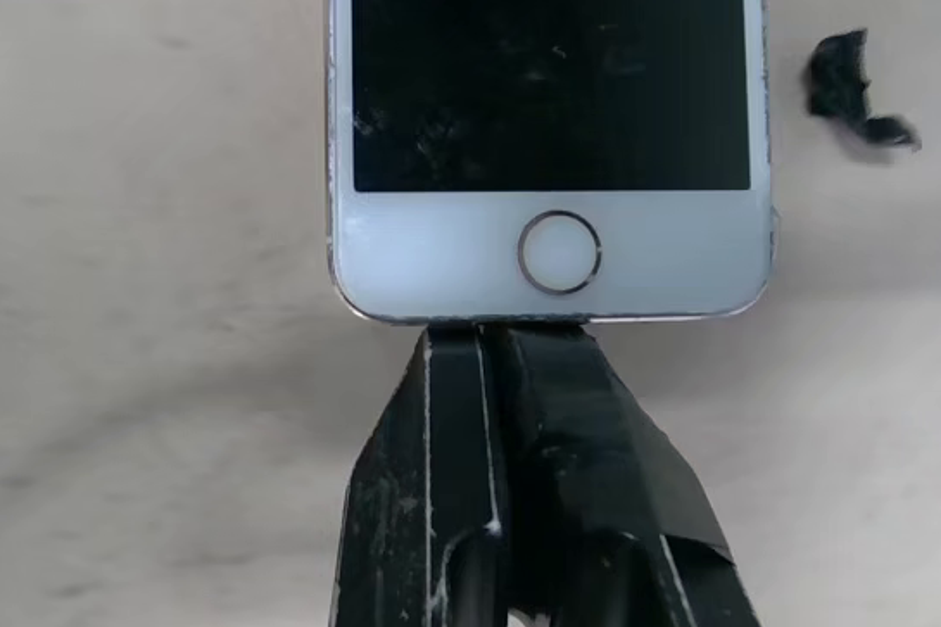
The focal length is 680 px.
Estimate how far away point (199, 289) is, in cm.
9.9
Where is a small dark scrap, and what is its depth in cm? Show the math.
Location: (836, 83)
Opposite edges: (823, 42), (875, 146)
Apparent size = √((875 − 823)² + (146 − 42)²) = 116 px
Actual size ≈ 1.8 cm
Distance from the camera = focal length × actual size / apparent size = 680 × 1.8 / 116 = 10.6 cm
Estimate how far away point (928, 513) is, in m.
0.109
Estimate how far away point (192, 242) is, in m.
0.098
